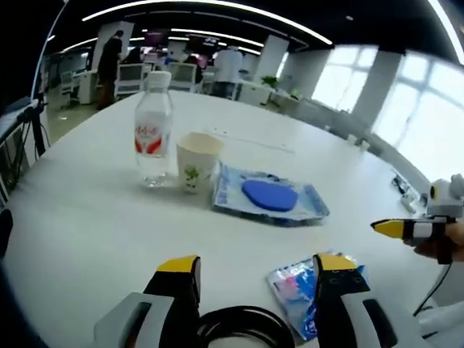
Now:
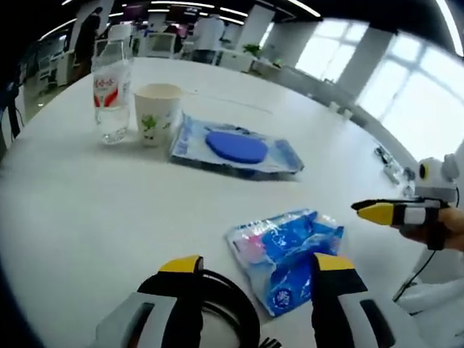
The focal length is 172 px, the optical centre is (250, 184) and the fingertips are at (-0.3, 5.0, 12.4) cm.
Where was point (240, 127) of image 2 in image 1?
[271, 175]
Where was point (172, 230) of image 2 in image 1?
[219, 272]
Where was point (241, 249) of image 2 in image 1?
[280, 289]
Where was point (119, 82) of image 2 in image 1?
[162, 133]
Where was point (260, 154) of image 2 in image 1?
[291, 202]
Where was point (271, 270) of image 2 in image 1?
[307, 305]
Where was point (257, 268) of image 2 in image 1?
[293, 303]
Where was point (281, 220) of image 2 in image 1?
[311, 261]
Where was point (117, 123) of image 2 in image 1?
[158, 169]
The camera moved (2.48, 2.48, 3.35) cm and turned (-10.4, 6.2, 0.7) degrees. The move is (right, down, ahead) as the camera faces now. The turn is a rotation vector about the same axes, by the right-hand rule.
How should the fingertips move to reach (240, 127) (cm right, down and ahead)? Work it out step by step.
Same point in image 1: (271, 175)
Lens distortion: too large to triangulate
Estimated depth ≈ 33.2 cm
Right of the camera ≈ -2.1 cm
Down from the camera ≈ -11.4 cm
From the fingertips = (right, down, depth) - fingertips = (-2.1, -11.4, 33.2) - (-0.3, 5.0, 12.4) = (-1.8, -16.4, 20.8) cm
Between the fingers? no
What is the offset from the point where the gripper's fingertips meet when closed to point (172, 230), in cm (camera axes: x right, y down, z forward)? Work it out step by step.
Same point in image 1: (219, 272)
Lens distortion: too large to triangulate
Estimated depth ≈ 15.7 cm
Right of the camera ≈ -8.0 cm
Down from the camera ≈ 4.7 cm
From the fingertips = (right, down, depth) - fingertips = (-8.0, 4.7, 15.7) - (-0.3, 5.0, 12.4) = (-7.7, -0.3, 3.3) cm
Between the fingers? no
